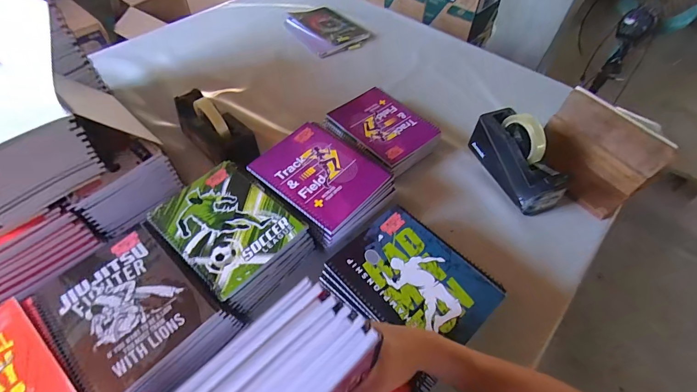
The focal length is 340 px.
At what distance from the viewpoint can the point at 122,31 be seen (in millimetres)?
1648

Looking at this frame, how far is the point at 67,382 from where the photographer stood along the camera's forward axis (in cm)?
38.0

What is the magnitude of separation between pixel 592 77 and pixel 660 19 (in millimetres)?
279

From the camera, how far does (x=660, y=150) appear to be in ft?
1.918

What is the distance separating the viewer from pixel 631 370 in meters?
1.184

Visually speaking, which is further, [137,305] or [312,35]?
[312,35]

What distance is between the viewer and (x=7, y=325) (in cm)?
41.3

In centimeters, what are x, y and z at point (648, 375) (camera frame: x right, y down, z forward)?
(104.1, 62.4, 117.4)

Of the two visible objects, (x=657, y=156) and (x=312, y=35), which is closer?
(x=657, y=156)

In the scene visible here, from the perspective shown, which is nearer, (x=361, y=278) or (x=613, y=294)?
(x=361, y=278)

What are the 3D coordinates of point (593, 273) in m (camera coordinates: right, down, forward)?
(0.950, 0.302, 1.312)

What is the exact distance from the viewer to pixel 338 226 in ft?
1.687

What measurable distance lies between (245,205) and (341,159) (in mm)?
177

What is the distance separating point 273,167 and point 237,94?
35.6 cm

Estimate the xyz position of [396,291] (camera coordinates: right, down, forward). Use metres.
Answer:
(0.063, 0.127, 0.447)

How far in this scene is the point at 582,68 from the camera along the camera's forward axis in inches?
59.09

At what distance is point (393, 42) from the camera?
94.1 centimetres

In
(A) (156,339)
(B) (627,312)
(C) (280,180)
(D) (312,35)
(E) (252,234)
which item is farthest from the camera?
(B) (627,312)

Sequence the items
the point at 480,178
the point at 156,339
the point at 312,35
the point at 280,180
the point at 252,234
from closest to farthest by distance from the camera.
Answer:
1. the point at 156,339
2. the point at 252,234
3. the point at 280,180
4. the point at 480,178
5. the point at 312,35

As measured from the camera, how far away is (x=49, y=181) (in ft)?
1.628

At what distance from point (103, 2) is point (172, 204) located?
221.0cm

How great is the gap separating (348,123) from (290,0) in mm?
606

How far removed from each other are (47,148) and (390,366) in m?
0.533
